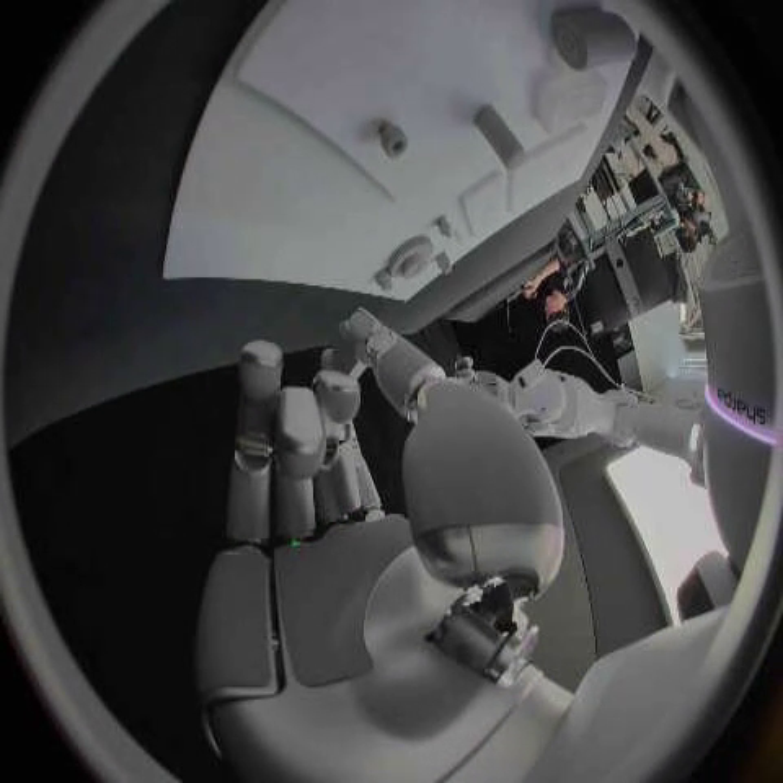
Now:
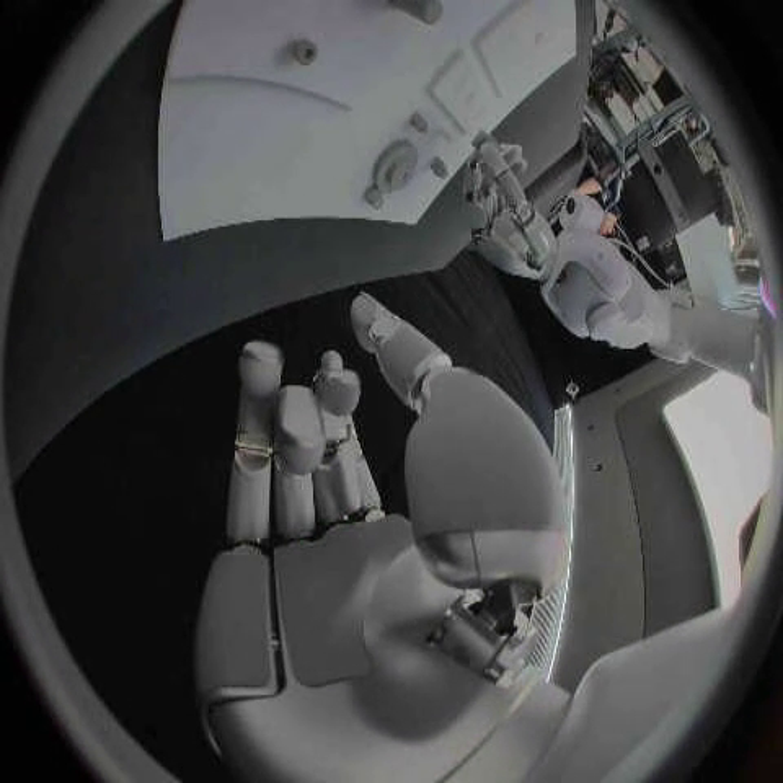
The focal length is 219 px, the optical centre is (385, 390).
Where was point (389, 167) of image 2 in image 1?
[406, 258]
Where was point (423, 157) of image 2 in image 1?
[434, 252]
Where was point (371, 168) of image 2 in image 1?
[389, 254]
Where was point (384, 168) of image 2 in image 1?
[401, 258]
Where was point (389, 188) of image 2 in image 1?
[400, 275]
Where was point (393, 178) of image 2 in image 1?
[408, 269]
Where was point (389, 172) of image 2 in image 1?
[404, 262]
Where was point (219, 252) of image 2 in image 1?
[227, 299]
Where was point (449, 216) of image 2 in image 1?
[435, 296]
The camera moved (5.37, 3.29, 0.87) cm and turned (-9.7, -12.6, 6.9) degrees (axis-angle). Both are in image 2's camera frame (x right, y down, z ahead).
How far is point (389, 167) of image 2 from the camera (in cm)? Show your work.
Match in image 1: (406, 258)
Lens distortion: too large to triangulate
Depth ≈ 19.8 cm
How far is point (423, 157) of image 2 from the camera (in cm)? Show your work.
Match in image 1: (434, 252)
Lens distortion: too large to triangulate
Depth ≈ 22.3 cm
